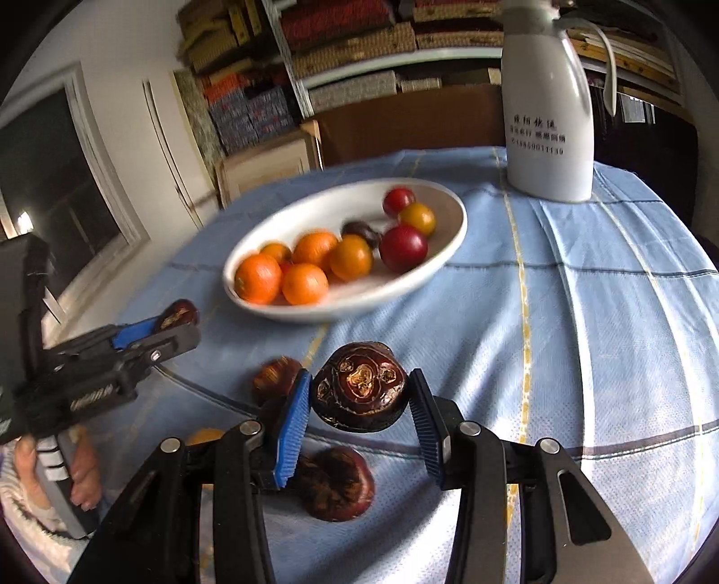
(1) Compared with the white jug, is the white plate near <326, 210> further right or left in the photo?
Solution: Left.
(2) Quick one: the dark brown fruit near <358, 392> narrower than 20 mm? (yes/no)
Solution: No.
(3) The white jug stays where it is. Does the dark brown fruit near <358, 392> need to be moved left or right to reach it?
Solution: Right.
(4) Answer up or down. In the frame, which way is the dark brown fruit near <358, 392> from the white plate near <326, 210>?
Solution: Down.
